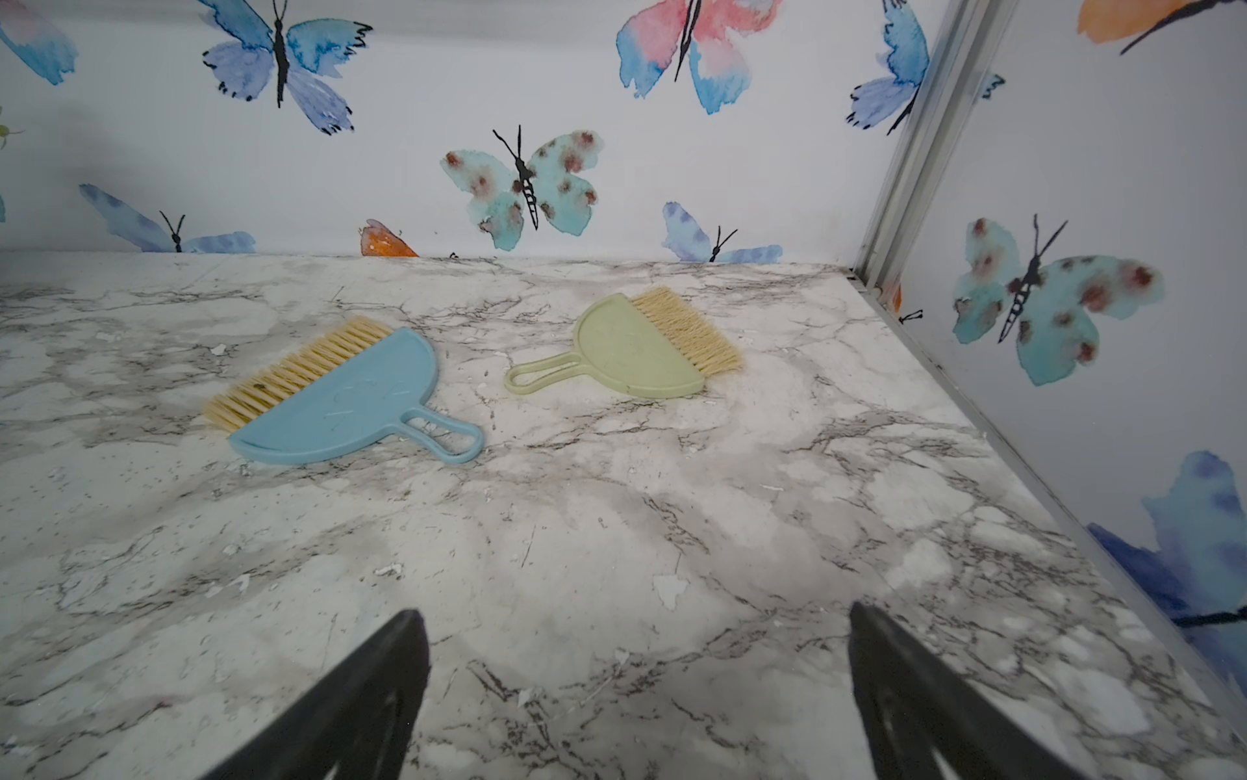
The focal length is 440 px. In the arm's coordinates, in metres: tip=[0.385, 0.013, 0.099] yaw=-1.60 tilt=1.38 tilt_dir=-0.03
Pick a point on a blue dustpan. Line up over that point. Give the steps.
Blue dustpan: at (361, 402)
Where the gripper would land: (615, 768)
Gap right in the picture ≈ -0.162 m
Gap up in the picture ≈ 0.160 m
Picture right, in the arm's axes = (cos(yaw), sin(yaw)) = (cos(-1.60), sin(-1.60)) = (-0.029, -1.000)
Picture up, in the arm's axes = (-sin(yaw), cos(yaw)) = (1.000, -0.029)
Move = gap right * picture right + gap up * picture up = -0.162 * (-0.029, -1.000) + 0.160 * (1.000, -0.029) = (0.165, 0.157) m
Goal = tip + move = (0.385, 0.013) + (0.165, 0.157) = (0.550, 0.170) m
Length of the move = sqrt(0.165^2 + 0.157^2) = 0.228 m
Lined up before the move (within 0.02 m)? 0.228 >= 0.02, so no
